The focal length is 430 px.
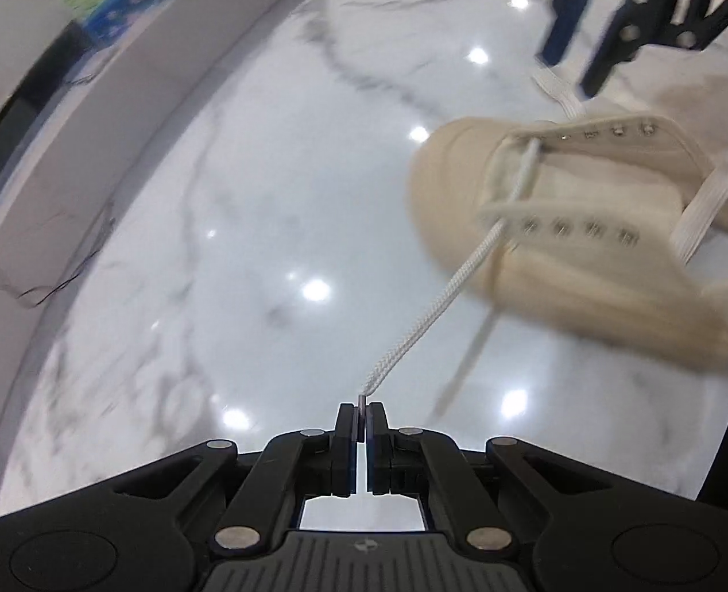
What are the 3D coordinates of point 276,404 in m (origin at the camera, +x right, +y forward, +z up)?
(-0.060, 0.282, -0.074)

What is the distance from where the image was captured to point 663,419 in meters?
0.192

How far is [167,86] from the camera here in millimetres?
1200

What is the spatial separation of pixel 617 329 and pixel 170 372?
322 mm

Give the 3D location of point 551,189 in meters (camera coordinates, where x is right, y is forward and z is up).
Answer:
(0.097, 0.203, 0.056)

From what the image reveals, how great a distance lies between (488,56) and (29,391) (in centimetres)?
149.6

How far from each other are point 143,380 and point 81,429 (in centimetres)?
10.9

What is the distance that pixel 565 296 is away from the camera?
0.627ft

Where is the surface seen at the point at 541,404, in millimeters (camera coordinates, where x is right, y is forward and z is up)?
(100, 223, -61)

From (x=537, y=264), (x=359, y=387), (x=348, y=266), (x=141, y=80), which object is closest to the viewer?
(x=537, y=264)

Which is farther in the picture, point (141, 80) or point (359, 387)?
point (141, 80)

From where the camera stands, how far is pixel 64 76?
1.089 meters

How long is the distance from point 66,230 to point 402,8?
1.235 m

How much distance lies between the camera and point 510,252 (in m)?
0.203

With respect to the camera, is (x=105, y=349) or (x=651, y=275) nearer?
(x=651, y=275)

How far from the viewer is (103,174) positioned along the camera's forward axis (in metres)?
1.159

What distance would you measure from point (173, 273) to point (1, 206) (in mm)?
1181

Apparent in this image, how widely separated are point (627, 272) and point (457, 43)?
0.993 feet

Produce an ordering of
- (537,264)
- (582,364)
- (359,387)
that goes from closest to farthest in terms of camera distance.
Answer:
(537,264), (582,364), (359,387)

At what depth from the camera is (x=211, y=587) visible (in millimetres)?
42

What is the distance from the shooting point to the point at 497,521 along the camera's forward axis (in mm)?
65

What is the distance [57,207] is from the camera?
1.067 m

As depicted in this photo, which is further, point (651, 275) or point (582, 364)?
point (582, 364)
